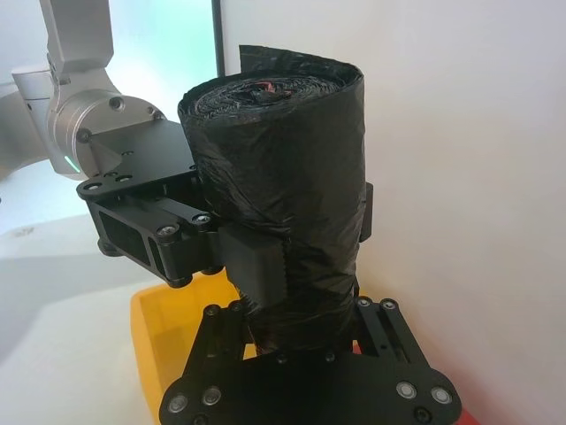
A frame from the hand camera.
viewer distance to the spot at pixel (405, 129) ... 35.4 centimeters
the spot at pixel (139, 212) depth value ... 11.0 centimeters
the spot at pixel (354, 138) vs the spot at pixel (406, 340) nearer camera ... The spot at pixel (354, 138)
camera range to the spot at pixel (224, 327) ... 13.7 centimeters
